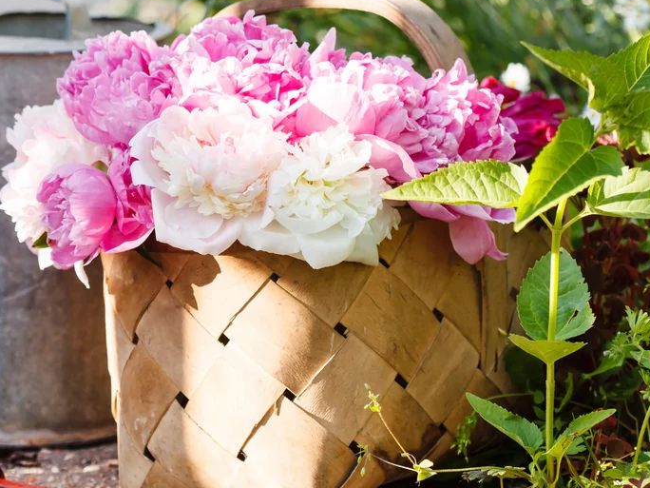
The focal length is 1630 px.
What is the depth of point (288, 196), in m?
1.08
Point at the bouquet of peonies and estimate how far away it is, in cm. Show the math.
Location: (252, 145)
Opposite edges: (4, 168), (554, 129)
Span in pixels = sqrt((554 - 4)^2 + (168 - 129)^2) = 551 px
Physical span: about 38.0 cm
Distance from the camera = focal length * physical span / span in pixels = 1630 * 38.0 / 551 = 112.4 cm
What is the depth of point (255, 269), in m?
1.11
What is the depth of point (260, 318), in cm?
111.9
